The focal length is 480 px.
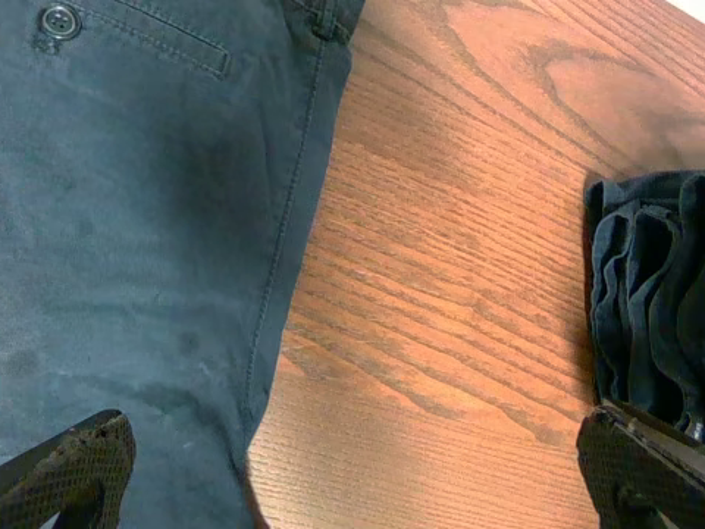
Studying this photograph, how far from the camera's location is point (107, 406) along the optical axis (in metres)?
0.214

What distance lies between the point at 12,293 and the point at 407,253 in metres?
0.201

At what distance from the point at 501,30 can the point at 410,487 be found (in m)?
0.307

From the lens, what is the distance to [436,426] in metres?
0.294

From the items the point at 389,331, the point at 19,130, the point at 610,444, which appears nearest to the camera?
the point at 610,444

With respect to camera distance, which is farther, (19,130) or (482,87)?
(482,87)

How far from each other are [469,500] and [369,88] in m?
0.265

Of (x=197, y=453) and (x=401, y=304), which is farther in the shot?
(x=401, y=304)

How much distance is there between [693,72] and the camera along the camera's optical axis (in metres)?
0.371

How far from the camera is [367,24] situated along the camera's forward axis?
0.300 meters

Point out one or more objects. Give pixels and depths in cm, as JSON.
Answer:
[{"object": "flat dark blue cotton shorts", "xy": [59, 265], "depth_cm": 19.6}]

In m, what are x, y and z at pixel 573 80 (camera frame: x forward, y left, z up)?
(0.340, -0.159, 0.133)

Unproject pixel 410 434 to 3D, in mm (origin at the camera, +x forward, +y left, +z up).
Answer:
(290, -35, -103)

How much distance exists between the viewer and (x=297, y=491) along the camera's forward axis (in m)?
0.269

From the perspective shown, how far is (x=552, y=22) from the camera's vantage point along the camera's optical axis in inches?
13.31

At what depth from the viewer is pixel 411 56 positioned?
1.007 feet

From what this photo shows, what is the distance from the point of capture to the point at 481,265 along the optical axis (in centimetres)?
31.0

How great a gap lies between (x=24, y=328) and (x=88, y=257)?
0.037m
